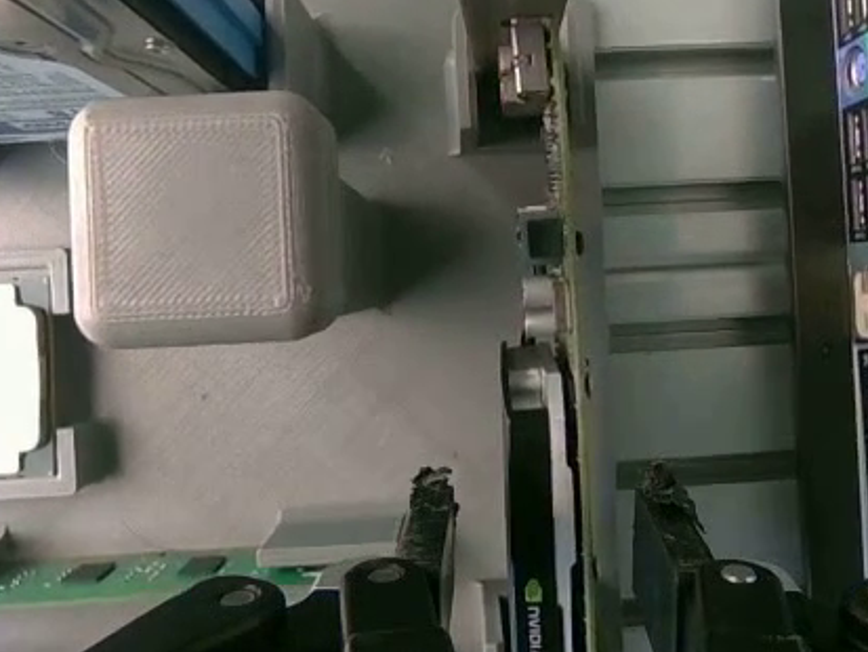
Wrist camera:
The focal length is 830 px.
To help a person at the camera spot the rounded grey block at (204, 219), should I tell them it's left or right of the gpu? left
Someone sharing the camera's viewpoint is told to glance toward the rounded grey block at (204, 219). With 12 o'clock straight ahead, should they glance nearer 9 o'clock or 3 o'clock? 9 o'clock
